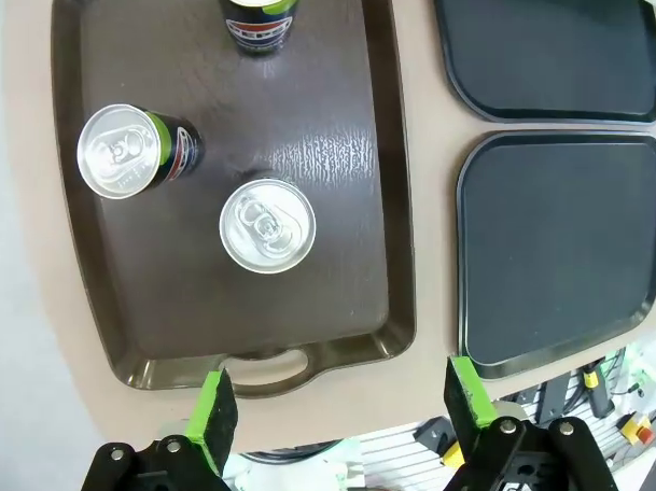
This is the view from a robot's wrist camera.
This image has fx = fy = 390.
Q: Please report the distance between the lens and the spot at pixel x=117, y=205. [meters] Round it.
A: About 0.30 metres.
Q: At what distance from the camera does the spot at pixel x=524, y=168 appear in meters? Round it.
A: About 0.34 metres.
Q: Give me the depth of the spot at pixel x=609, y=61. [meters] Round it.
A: About 0.33 metres.
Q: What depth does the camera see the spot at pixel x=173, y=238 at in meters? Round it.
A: About 0.32 metres.
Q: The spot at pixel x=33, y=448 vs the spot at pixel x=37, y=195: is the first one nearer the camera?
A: Nope.
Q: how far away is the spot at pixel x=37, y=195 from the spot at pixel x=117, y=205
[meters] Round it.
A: About 0.09 metres.
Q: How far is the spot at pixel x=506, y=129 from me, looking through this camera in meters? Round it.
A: About 0.33 metres.
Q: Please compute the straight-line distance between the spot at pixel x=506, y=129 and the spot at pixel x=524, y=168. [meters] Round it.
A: About 0.04 metres.
